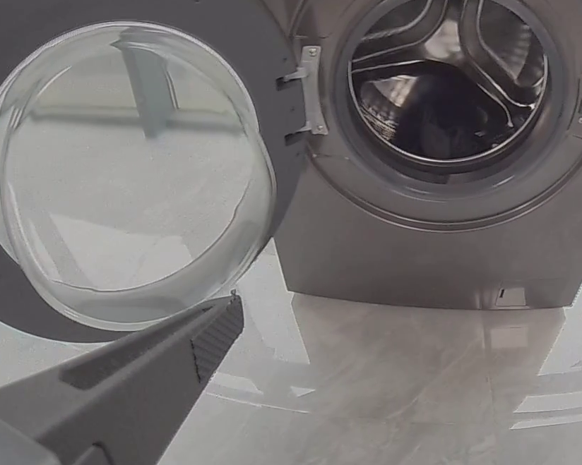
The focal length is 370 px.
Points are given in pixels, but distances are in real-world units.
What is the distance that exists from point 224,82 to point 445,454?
0.61m

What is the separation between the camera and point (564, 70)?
1.104 feet

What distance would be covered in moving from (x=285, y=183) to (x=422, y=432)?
1.483 ft

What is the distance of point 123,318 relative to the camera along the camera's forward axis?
0.38 metres

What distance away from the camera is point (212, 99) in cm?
35.0

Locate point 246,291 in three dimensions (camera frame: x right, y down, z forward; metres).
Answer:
(-0.098, 0.131, 0.855)

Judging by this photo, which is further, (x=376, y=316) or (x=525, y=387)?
(x=376, y=316)

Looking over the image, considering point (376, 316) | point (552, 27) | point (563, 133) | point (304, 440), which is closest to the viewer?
point (552, 27)

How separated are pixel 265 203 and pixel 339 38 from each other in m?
0.23

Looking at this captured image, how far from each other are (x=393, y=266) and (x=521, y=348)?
0.30 meters

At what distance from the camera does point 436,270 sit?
0.63 metres

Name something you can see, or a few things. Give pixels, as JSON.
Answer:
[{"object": "dark cloth", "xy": [437, 109]}]

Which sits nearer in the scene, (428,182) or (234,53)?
(234,53)

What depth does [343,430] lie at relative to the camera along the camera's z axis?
602 millimetres

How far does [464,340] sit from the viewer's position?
66.5cm

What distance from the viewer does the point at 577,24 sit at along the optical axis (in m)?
0.29

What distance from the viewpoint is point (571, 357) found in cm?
56.9

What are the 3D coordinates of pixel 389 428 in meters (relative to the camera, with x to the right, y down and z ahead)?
(0.139, 0.330, 0.587)
